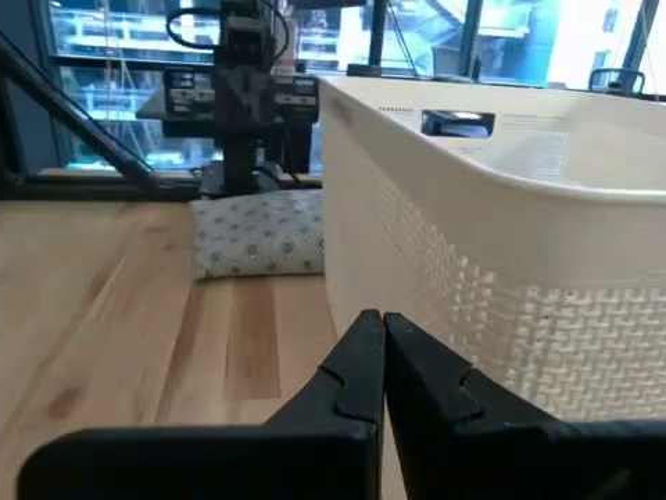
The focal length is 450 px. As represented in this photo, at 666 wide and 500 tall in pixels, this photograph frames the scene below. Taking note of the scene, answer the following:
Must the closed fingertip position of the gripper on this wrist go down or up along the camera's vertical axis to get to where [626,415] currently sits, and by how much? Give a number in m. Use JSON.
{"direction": "down", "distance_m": 0.030}

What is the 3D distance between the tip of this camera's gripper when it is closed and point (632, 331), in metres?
0.064

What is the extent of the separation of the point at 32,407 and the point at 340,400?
0.338 meters

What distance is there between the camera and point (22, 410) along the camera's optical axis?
0.309m

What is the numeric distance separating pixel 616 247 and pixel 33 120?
85.4 centimetres

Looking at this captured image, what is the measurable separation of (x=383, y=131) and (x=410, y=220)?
4.5 centimetres

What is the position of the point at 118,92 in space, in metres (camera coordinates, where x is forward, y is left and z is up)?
(3.571, 1.699, 1.249)

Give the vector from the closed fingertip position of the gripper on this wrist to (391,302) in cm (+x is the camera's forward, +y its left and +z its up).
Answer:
(9.2, -1.4, -0.4)

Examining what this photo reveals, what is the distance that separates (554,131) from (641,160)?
0.337ft

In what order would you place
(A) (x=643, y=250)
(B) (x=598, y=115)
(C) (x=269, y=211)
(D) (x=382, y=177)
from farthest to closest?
(C) (x=269, y=211), (B) (x=598, y=115), (D) (x=382, y=177), (A) (x=643, y=250)

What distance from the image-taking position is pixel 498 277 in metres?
0.111

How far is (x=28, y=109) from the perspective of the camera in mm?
704

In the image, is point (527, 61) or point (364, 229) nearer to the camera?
point (364, 229)

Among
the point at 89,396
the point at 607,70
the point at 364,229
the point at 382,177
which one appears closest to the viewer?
the point at 382,177

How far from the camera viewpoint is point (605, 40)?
353.7cm

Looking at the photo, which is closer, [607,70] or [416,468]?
[416,468]

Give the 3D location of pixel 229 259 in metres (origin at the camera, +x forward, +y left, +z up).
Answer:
(0.487, 0.112, -0.010)

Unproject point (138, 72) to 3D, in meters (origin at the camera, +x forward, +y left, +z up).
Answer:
(3.562, 1.542, 1.400)

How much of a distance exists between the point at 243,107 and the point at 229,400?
331mm

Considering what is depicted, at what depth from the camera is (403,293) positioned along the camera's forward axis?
0.182m

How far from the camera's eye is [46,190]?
0.685 m

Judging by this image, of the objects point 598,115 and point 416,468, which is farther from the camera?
point 598,115

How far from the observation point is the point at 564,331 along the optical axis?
111 millimetres

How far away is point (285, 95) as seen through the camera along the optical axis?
0.550m

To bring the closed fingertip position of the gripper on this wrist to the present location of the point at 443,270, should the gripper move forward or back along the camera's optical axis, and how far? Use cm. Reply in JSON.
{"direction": "forward", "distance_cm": 2.7}

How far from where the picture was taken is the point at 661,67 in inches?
141.55

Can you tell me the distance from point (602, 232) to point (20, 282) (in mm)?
532
